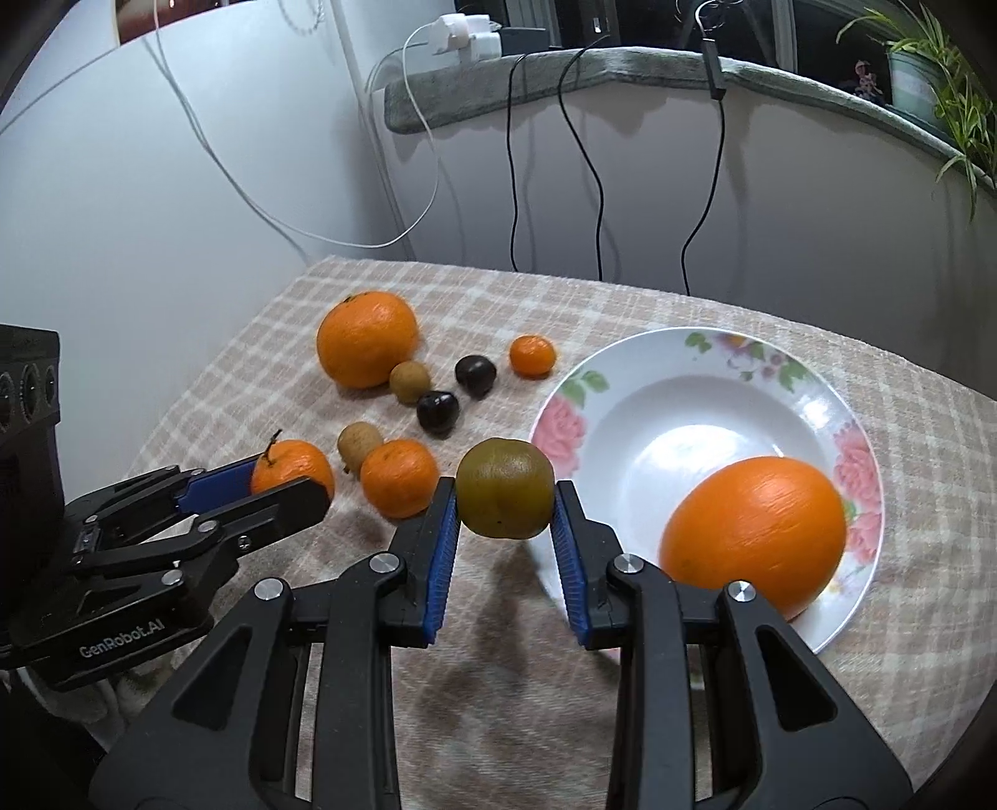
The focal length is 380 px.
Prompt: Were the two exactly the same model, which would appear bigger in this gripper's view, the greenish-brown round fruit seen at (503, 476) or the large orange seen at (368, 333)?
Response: The greenish-brown round fruit

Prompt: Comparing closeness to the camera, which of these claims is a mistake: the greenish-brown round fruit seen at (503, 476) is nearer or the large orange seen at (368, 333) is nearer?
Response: The large orange is nearer

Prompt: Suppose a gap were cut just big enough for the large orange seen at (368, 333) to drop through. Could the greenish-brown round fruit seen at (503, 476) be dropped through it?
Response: Yes

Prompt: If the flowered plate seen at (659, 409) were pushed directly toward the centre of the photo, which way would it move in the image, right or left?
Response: Left

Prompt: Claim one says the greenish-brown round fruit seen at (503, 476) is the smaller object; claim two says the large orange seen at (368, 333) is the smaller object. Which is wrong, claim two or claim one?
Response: Claim two

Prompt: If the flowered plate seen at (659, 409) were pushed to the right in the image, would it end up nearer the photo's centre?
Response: No

